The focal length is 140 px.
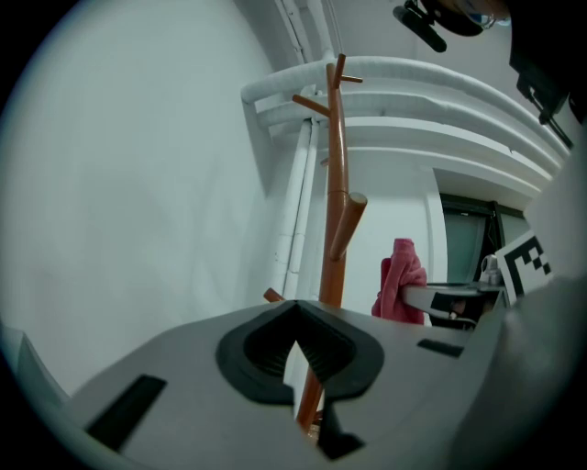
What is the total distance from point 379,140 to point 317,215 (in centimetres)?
69.2

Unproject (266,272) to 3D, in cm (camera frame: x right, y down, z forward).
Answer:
(-15.7, 20.2, 75.9)

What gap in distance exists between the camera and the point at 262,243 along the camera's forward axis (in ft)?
2.66

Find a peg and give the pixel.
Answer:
(348, 224)

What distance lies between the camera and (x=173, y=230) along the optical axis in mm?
382

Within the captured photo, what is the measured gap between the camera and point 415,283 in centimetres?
13.9

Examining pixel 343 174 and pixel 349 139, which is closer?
pixel 343 174

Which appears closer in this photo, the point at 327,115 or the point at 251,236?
the point at 327,115

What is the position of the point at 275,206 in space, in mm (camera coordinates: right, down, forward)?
(-118, -194, 857)

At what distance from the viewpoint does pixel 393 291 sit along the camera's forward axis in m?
0.15

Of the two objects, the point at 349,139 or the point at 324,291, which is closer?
the point at 324,291

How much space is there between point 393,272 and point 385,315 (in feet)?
0.21

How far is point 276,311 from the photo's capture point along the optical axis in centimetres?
8.7

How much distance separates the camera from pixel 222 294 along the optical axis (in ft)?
1.99

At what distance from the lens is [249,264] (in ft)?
2.59

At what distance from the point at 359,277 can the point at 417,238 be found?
1.213 ft

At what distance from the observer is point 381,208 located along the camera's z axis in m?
0.67

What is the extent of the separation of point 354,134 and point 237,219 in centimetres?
90.7
